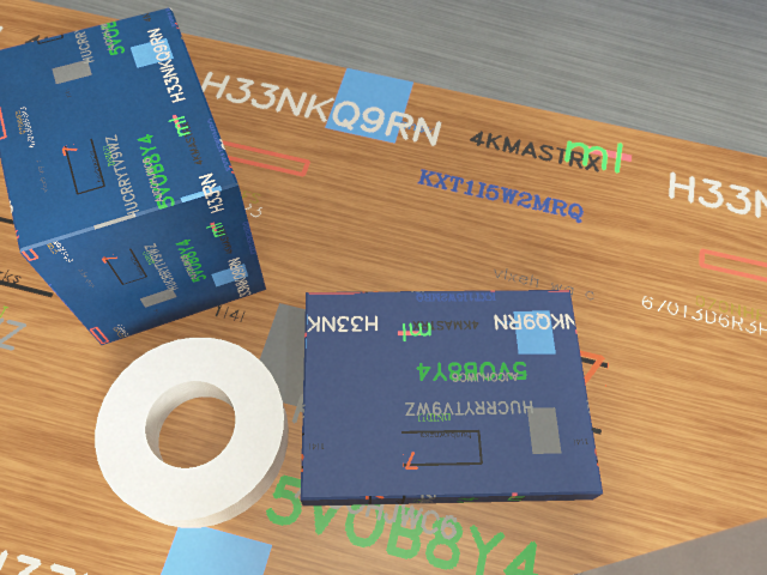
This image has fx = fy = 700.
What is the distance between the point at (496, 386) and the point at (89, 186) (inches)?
6.3 in.
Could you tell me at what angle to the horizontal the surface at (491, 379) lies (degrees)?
0 degrees.
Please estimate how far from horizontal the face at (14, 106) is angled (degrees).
0 degrees.
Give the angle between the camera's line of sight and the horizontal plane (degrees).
63 degrees.
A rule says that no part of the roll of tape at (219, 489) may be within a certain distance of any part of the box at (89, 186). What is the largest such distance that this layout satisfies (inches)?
0.7 in.
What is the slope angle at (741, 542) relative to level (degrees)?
90 degrees.
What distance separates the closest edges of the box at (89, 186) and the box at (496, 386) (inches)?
0.8 in.
